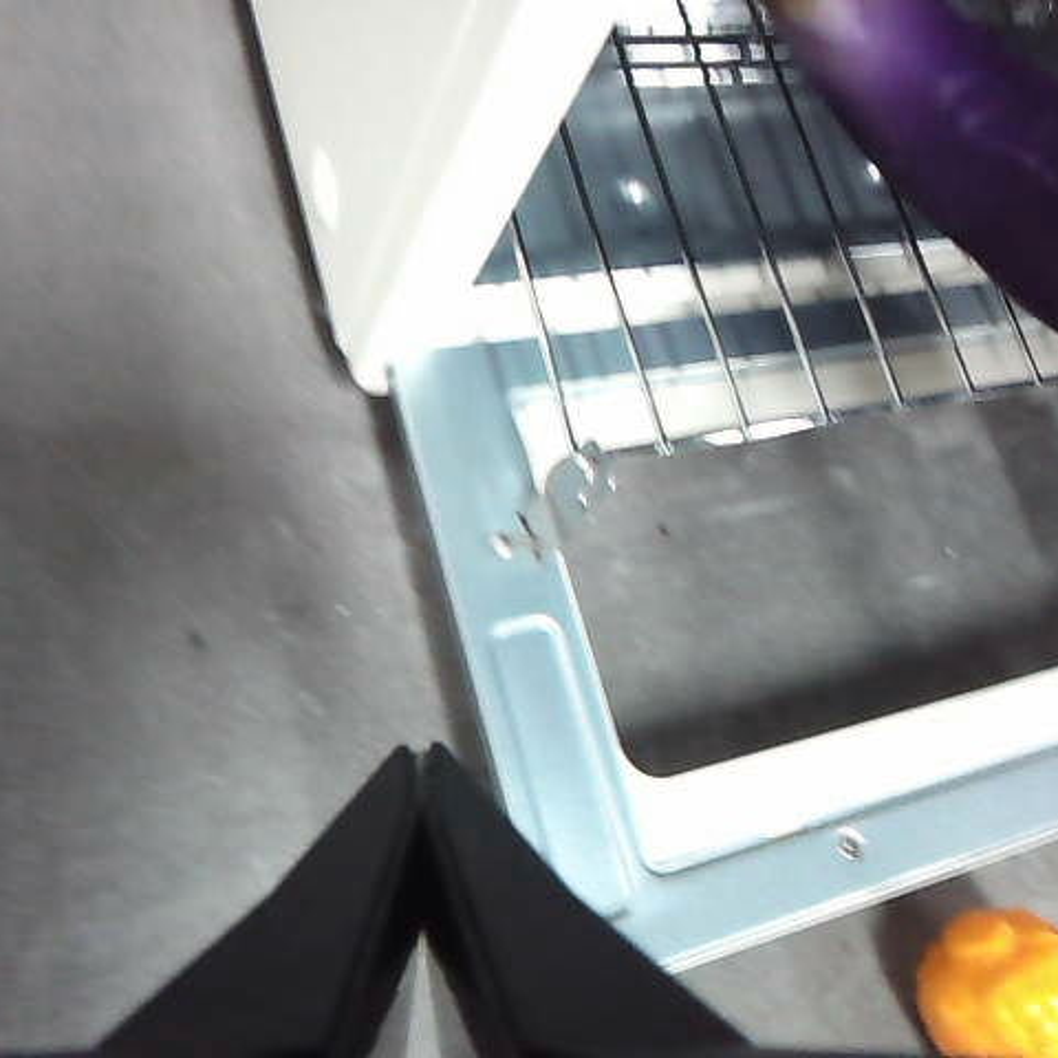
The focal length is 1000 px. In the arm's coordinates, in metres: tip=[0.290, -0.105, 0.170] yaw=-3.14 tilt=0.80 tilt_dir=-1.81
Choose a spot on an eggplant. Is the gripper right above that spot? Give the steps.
Eggplant: pixel (990, 133)
Where the gripper would land: (291, 876)
Error right in the image ≈ 0.160 m
Error up in the image ≈ 0.175 m
Image right, in the arm's axes = (cos(yaw), sin(yaw)) = (cos(-3.14), sin(-3.14)) = (-1.000, -0.002)
Image up, in the arm's axes = (-sin(yaw), cos(yaw)) = (0.002, -1.000)
Move = error right × image right + error up × image up = 0.160 × (-1.000, -0.002) + 0.175 × (0.002, -1.000) = (-0.160, -0.175) m
New position = tip + move = (0.290, -0.105) + (-0.160, -0.175) = (0.130, -0.280) m
Distance to move = √((-0.160)² + (-0.175)²) = 0.237 m
Lined up (within 0.02 m)? 0.237 ≥ 0.02, so no
